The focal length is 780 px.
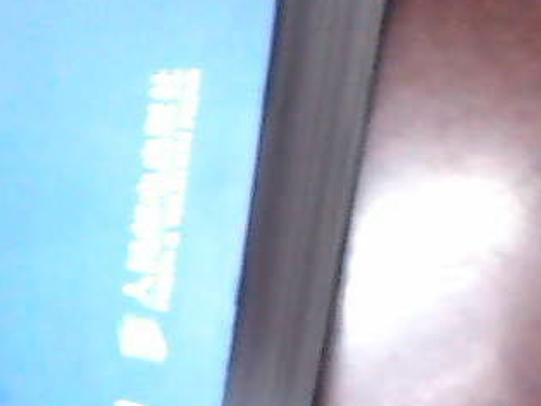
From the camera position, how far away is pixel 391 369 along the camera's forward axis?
0.347 feet

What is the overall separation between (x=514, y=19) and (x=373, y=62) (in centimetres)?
1.9

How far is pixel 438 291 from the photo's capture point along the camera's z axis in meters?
0.104

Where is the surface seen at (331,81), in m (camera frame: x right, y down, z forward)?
(0.009, -0.018, 0.118)

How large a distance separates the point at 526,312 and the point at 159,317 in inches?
2.00

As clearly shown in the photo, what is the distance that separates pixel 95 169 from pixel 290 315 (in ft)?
0.118

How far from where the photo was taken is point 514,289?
3.92 inches

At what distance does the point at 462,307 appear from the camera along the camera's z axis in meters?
0.103

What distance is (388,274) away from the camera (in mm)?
108

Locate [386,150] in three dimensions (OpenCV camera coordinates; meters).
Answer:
(0.017, -0.007, 0.112)

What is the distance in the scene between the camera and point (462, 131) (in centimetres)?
10.6

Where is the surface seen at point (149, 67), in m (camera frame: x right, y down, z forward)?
(-0.017, -0.019, 0.116)

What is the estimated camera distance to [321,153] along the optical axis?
0.117 metres

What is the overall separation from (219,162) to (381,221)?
24mm

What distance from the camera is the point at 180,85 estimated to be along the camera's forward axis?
0.373 ft

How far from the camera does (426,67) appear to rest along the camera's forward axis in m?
0.111

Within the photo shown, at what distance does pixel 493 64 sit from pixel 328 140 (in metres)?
0.026
